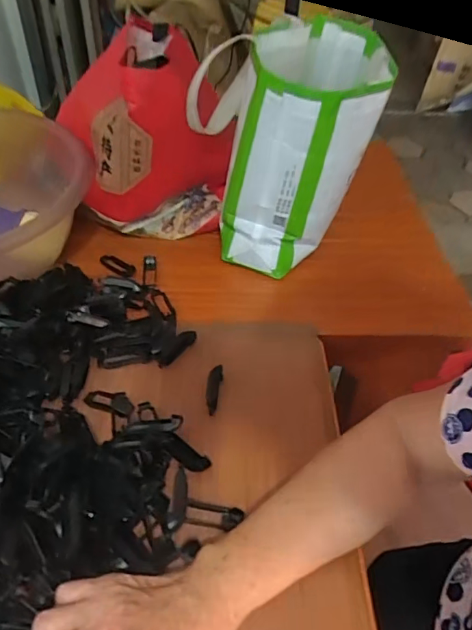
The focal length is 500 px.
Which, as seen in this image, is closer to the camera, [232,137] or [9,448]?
[9,448]

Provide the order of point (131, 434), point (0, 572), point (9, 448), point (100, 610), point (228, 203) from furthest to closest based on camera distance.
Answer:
1. point (228, 203)
2. point (131, 434)
3. point (9, 448)
4. point (0, 572)
5. point (100, 610)

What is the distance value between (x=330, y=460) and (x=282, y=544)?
8.2 centimetres

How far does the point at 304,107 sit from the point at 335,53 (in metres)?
0.293

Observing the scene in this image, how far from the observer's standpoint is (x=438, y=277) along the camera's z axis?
681mm

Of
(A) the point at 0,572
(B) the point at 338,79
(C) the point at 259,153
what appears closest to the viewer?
(A) the point at 0,572

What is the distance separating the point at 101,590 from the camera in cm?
34.0

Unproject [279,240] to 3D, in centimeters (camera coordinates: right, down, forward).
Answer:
(5.6, -9.6, 65.6)

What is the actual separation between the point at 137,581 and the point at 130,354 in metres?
0.243

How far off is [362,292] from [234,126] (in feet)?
0.908

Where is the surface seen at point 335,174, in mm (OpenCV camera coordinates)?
(122, -172, 619)

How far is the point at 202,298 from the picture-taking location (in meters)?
0.650

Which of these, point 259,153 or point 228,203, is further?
point 228,203

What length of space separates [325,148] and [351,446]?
33.2 centimetres

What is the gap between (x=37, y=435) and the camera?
16.67 inches

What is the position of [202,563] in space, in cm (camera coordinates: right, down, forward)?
(-2.4, 18.1, 36.8)

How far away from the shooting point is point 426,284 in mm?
676

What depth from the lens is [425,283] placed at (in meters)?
0.679

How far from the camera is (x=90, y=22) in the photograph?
5.100 feet

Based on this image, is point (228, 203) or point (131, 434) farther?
point (228, 203)

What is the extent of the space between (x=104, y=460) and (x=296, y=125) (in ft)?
1.298

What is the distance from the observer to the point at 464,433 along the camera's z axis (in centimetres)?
36.5

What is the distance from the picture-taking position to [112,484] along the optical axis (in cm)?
41.3
